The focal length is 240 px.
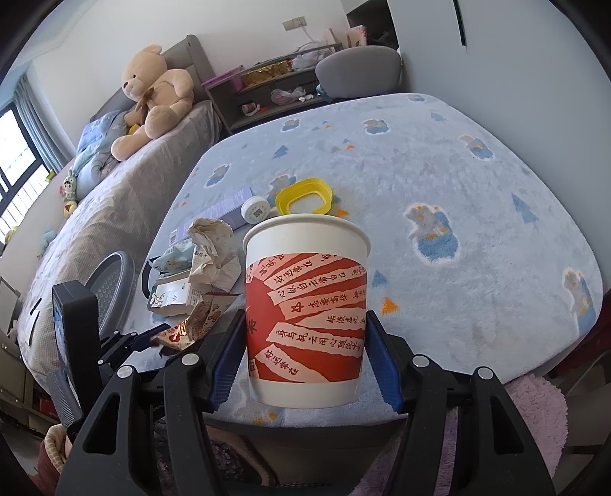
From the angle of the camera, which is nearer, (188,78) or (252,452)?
(252,452)

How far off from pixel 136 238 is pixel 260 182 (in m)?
0.663

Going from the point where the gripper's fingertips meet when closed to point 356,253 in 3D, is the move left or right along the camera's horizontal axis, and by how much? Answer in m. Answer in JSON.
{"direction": "right", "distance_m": 0.021}

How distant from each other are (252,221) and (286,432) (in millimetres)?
254

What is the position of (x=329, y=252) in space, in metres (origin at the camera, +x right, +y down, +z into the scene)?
(0.009, -0.001, 0.097)

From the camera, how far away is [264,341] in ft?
0.295

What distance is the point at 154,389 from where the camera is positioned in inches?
2.37

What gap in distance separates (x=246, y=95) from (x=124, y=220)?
121.1 centimetres

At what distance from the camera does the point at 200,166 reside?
1.808 feet

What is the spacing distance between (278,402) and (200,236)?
0.601ft

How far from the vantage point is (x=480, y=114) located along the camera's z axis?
35.7 centimetres

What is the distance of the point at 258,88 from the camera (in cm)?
129.0

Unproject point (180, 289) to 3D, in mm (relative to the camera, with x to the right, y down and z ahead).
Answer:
(-147, 40, 246)

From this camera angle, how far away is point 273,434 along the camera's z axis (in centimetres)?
16.8

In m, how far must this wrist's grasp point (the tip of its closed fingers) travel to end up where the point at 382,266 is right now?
0.119

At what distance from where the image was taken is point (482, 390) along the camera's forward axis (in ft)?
0.170

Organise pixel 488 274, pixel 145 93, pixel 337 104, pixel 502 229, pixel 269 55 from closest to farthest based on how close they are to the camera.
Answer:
pixel 488 274, pixel 502 229, pixel 337 104, pixel 145 93, pixel 269 55

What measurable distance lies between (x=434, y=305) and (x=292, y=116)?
1.989 feet

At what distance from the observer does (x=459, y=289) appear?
179mm

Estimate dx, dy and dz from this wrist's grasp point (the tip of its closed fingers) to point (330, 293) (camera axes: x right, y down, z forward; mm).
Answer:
(9, -21, -37)

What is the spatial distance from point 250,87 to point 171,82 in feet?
1.909

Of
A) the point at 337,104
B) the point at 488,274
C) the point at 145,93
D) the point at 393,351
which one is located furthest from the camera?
the point at 145,93

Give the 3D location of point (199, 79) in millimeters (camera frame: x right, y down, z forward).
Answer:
(-811, -1341, 1274)

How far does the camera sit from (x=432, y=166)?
28.8 centimetres

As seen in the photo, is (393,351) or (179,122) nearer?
(393,351)

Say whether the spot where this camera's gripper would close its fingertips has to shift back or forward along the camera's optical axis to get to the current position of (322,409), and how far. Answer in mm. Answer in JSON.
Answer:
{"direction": "forward", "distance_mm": 25}
